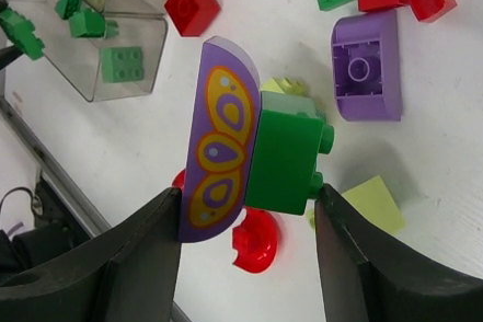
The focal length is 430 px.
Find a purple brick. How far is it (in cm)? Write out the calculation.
Location: (364, 39)
Edge pixels: (363, 16), (369, 120)
Span in pixels = √((369 − 363)² + (120 − 16)²) = 104 px
Actual span ≈ 5.7 cm
Depth = focal length × actual span ÷ span in pixels = 430 × 5.7 ÷ 104 = 23.6 cm
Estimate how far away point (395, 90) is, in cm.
24.0
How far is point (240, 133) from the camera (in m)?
0.127
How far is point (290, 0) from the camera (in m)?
0.286
